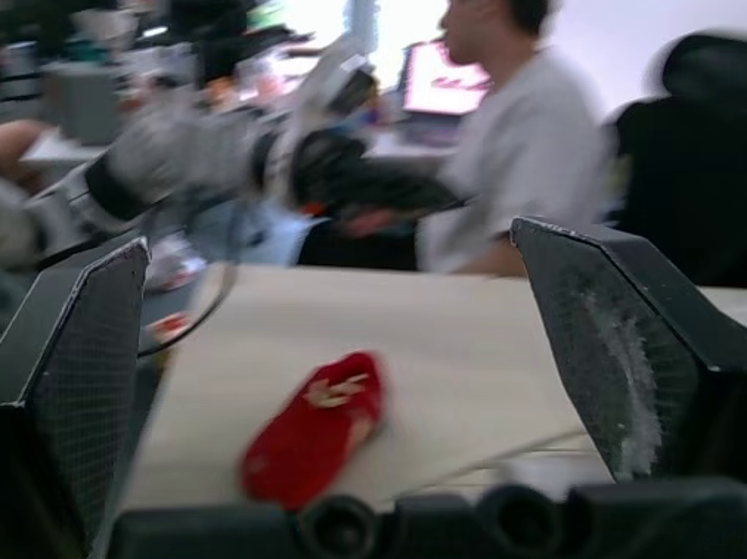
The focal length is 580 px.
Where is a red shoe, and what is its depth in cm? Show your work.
Position in the image: (304, 446)
Edges: (288, 404), (348, 458)
Apparent size = sqrt((348 - 288)^2 + (458 - 404)^2) = 81 px
True size ≈ 6.1 cm
Distance from the camera = focal length * true size / apparent size = 580 * 6.1 / 81 = 43.7 cm
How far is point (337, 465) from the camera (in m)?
0.423
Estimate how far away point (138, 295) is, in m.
0.098
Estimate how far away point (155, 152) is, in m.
0.449
